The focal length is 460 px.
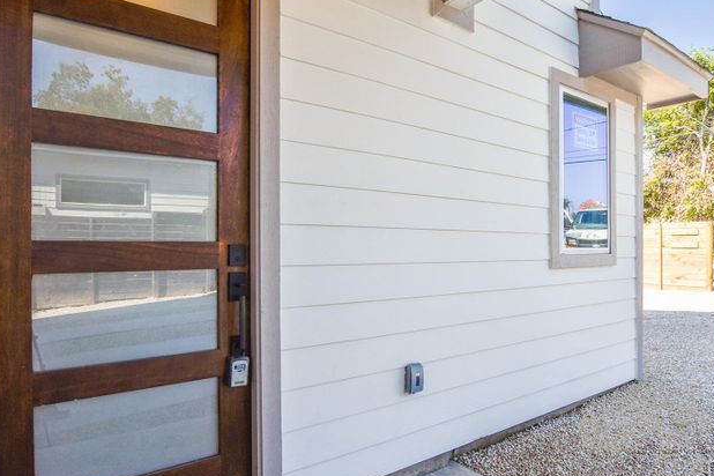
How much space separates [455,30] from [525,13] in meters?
0.76

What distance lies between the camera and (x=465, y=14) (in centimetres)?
265

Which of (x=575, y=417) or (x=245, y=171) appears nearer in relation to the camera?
(x=245, y=171)

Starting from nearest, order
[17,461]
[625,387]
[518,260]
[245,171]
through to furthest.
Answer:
[17,461]
[245,171]
[518,260]
[625,387]

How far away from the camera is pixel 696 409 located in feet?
10.8

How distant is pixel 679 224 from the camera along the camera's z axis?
928 centimetres

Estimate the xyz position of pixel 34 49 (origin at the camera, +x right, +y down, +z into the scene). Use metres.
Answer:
(-1.06, -0.62, 1.52)

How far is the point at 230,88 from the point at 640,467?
2.84 m

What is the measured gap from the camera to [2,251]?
1451 millimetres

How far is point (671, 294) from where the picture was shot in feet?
30.1

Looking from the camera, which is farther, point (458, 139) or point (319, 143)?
point (458, 139)

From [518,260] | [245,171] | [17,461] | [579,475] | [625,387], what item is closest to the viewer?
[17,461]

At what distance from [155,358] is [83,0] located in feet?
4.22

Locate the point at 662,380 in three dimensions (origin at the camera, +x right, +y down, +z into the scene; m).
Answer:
(2.67, 1.25, 3.98)

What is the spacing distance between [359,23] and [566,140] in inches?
77.7

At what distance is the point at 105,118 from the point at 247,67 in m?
0.61

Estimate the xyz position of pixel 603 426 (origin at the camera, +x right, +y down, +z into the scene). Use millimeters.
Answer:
(1639, 1256, 3029)

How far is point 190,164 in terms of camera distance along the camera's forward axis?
1.81 metres

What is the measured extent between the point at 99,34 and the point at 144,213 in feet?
2.12

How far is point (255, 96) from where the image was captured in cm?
191

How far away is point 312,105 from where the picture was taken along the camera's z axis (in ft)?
6.67

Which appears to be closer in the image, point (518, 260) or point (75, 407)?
point (75, 407)

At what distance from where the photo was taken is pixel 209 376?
1.83 meters
